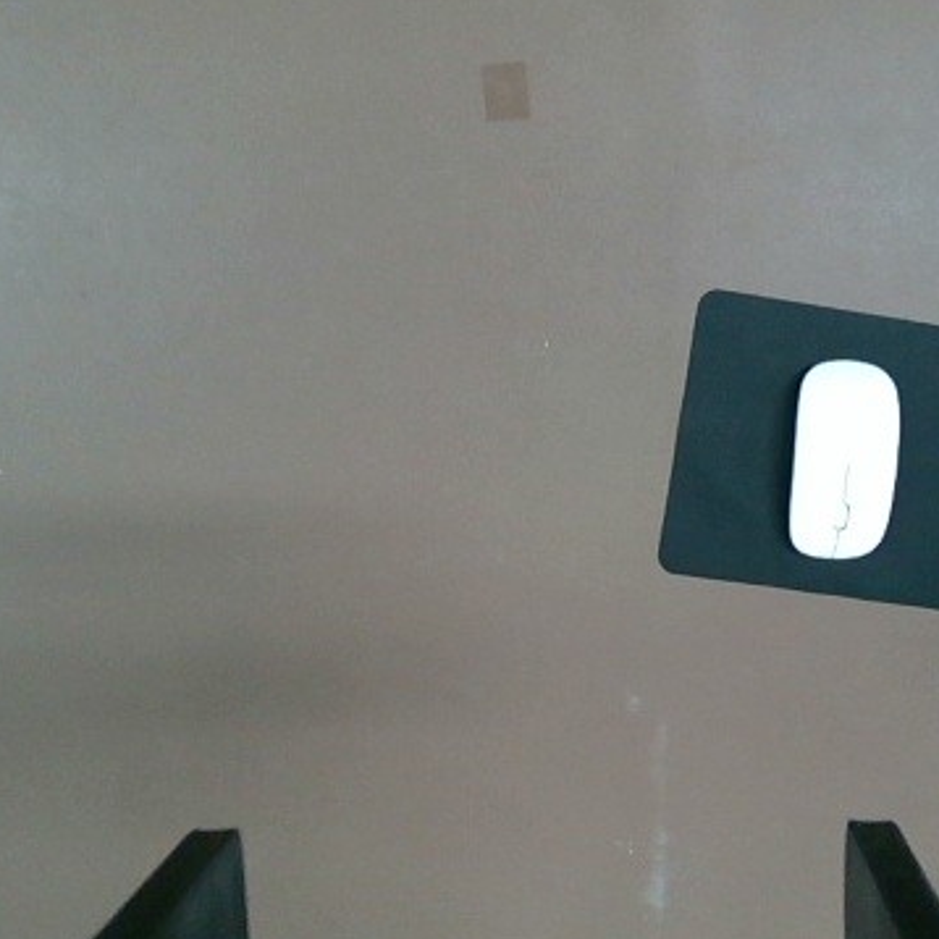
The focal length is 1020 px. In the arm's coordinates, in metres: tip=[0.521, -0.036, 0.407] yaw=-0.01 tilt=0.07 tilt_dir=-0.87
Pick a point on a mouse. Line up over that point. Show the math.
Mouse: pixel (845, 462)
Where the gripper would land: (560, 466)
Gap right in the picture ~ 0.159 m
Gap up in the picture ~ 0.000 m
Picture right, in the arm's axes = (cos(yaw), sin(yaw)) = (cos(-0.01), sin(-0.01)) = (1.000, -0.010)
Picture up, in the arm's axes = (-sin(yaw), cos(yaw)) = (0.010, 1.000)
Move = gap right * picture right + gap up * picture up = 0.159 * (1.000, -0.010) + 0.000 * (0.010, 1.000) = (0.159, -0.002) m
New position = tip + move = (0.521, -0.036) + (0.159, -0.002) = (0.680, -0.038) m
Length of the move = sqrt(0.159**2 + (-0.002)**2) = 0.159 m
Lined up to begin with (within 0.02 m)? 0.159 >= 0.02, so no
